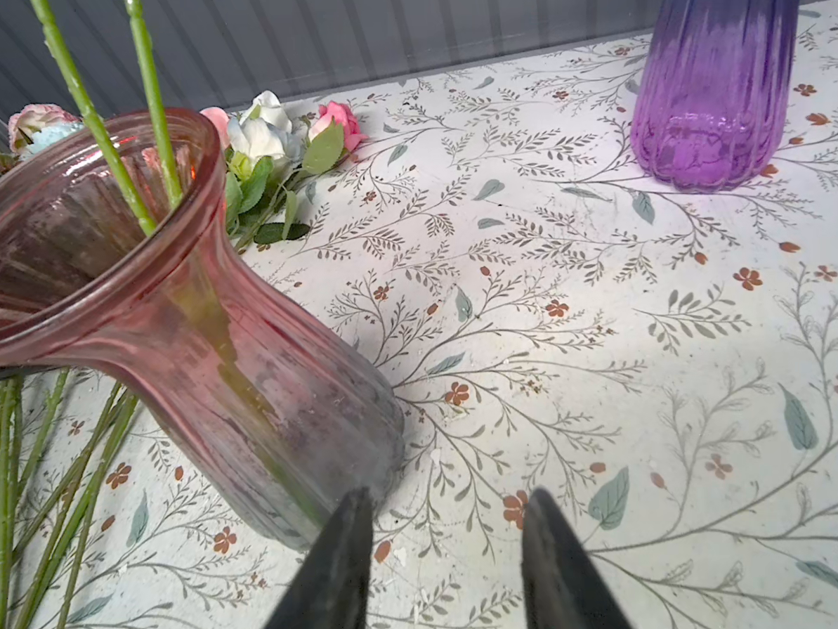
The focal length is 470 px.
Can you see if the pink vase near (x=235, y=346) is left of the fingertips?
Yes.
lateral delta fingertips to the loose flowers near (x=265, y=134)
Left 0.166 m.
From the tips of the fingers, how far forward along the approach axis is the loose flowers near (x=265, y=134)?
Approx. 0.385 m.
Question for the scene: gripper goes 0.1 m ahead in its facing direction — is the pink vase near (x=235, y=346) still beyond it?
No.
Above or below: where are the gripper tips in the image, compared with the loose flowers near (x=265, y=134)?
Below.
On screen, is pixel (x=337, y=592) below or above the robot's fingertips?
Below.
